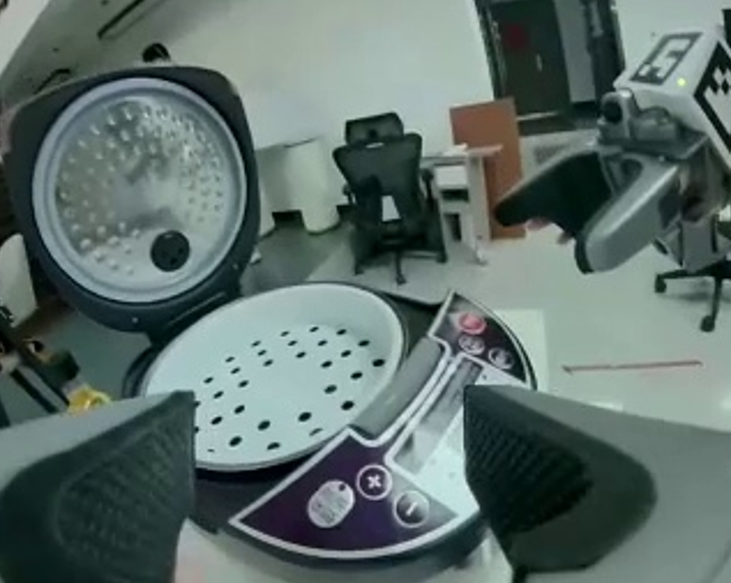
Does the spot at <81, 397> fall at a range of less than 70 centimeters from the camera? Yes.
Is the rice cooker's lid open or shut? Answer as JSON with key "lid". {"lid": "open"}
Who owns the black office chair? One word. Unknown
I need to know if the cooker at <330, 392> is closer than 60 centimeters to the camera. Yes.
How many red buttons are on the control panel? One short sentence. There is one red button on the control panel.
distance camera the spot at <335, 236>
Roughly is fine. 260 centimeters or so.
